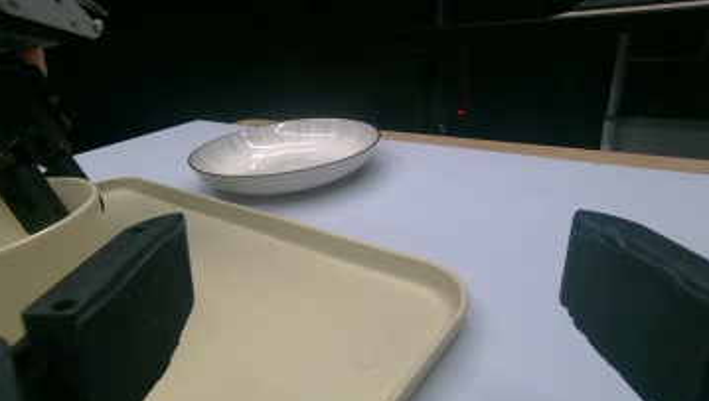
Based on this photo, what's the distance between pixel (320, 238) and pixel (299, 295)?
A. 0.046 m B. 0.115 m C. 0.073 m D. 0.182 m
A. 0.046 m

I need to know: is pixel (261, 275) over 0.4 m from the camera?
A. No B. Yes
A. No

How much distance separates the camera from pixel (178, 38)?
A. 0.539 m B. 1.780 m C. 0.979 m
C. 0.979 m

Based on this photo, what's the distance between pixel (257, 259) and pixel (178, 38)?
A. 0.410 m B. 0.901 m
B. 0.901 m

